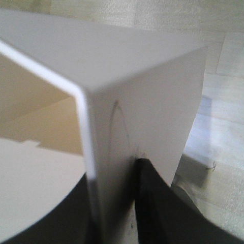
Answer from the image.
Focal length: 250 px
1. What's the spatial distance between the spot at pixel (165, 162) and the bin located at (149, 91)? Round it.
~12 centimetres
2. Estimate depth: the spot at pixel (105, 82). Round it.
7 centimetres, roughly.
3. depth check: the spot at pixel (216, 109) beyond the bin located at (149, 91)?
Yes.
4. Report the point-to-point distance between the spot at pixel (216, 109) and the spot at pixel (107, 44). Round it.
roughly 70 centimetres
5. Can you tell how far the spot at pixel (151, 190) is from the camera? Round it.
Estimated at 9 centimetres.
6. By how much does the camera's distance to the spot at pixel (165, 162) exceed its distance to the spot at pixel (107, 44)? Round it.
Around 9 centimetres, I think.
